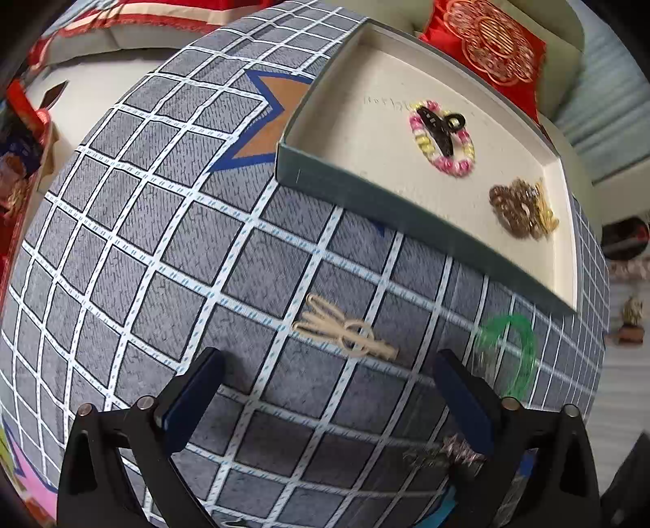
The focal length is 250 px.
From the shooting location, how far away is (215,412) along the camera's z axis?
0.349 ft

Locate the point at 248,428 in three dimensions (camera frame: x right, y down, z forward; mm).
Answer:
(-41, 78, 109)

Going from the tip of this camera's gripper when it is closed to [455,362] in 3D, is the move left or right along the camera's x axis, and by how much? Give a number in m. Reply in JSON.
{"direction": "right", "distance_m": 0.057}

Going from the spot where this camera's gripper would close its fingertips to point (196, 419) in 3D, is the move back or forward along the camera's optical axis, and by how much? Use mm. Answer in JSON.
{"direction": "back", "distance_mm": 56}

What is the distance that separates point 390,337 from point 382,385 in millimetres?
27

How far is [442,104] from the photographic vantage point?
17.7cm

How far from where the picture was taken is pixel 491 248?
0.387 feet

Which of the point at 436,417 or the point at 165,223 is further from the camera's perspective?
the point at 436,417

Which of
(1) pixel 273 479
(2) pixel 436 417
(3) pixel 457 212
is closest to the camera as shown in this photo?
(1) pixel 273 479

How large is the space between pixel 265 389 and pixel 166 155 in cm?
15.0

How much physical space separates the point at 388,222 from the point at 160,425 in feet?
0.465

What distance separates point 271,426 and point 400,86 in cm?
26.8

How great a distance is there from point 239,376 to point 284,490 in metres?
0.079

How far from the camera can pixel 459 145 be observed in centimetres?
16.7

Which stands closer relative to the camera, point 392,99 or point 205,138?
point 205,138

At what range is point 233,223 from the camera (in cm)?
12.3

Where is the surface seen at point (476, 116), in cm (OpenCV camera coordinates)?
(15.6, -16.9, 18.9)

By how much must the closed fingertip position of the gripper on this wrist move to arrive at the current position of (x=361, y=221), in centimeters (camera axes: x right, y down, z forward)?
(1.9, -6.7, 0.9)

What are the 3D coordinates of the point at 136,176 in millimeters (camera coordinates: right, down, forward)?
(-119, -63, 112)

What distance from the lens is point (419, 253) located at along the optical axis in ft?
0.480

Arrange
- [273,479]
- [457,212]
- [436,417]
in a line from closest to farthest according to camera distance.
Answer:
[273,479]
[436,417]
[457,212]

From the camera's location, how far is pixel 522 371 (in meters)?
0.154

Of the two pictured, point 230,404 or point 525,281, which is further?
point 525,281

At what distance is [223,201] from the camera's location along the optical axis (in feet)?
0.404

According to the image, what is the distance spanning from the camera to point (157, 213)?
0.113 m

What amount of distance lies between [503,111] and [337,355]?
0.308 m

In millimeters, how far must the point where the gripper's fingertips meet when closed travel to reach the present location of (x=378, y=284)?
42
